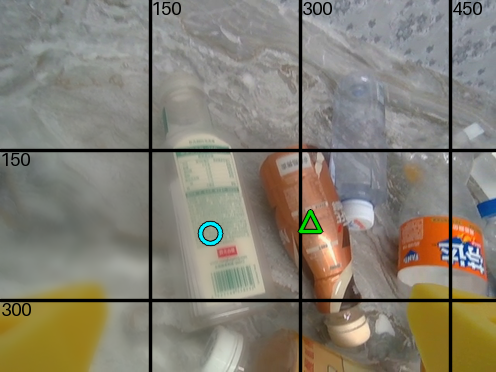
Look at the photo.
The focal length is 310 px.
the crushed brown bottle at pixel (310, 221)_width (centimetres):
5
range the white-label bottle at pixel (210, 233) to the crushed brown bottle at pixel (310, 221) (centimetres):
8
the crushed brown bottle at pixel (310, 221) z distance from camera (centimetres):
24
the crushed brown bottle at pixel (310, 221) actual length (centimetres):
16
